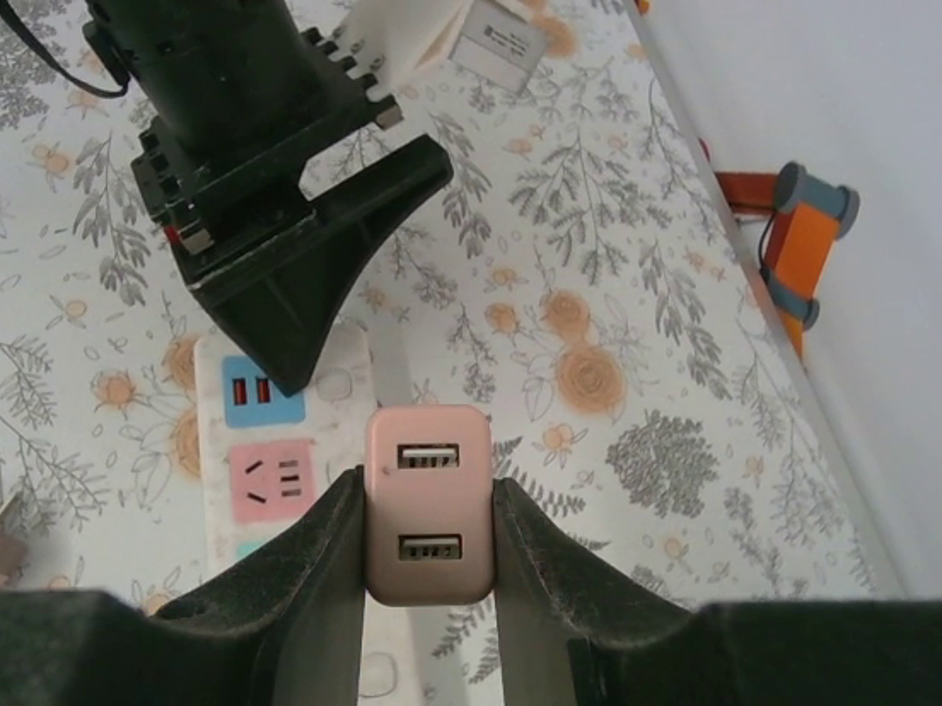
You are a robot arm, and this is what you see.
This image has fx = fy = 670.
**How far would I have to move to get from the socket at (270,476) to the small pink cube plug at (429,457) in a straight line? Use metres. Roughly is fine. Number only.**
0.17

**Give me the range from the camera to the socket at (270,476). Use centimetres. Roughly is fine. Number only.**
28

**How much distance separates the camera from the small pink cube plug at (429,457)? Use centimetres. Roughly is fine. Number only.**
13

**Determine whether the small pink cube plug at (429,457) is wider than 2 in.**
No.

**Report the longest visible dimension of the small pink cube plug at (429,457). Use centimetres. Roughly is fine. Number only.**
4

